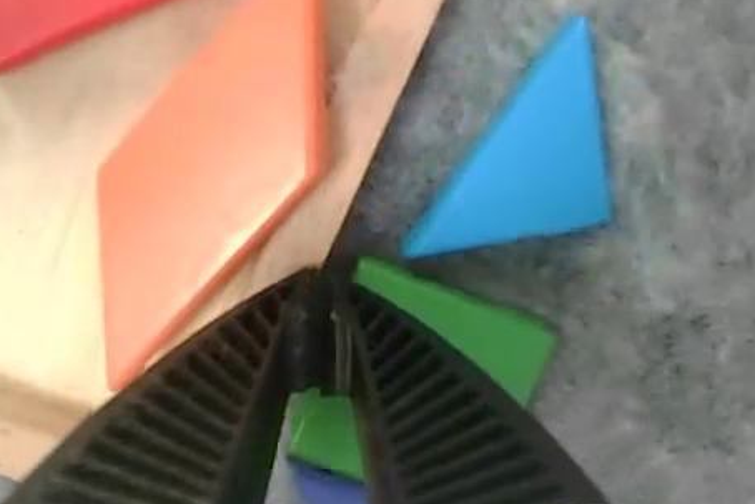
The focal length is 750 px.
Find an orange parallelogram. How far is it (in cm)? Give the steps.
Pixel: (217, 158)
Edges: (150, 106), (280, 222)
Apparent span = sqrt((280 - 150)^2 + (222 - 106)^2) = 174 px
True span: about 3.0 cm
Depth = focal length * true span / apparent span = 750 * 3.0 / 174 = 12.9 cm
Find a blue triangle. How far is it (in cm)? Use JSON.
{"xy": [534, 158], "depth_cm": 12.4}
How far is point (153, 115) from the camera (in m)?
0.12
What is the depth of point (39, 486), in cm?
8.2
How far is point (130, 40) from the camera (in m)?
0.12
